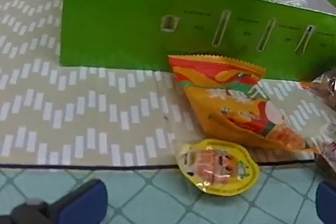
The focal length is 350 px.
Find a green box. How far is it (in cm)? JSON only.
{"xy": [207, 27], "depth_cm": 24.0}
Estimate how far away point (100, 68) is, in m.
0.238
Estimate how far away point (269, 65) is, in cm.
28.0
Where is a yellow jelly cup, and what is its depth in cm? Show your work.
Position in the image: (219, 167)
Edge pixels: (176, 160), (258, 176)
Size in pixels = √((258 - 176)² + (176 - 160)²) = 84 px
Real size ≈ 4.4 cm
Depth = focal length · real size / size in pixels = 350 · 4.4 / 84 = 18.3 cm
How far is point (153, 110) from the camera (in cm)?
22.0
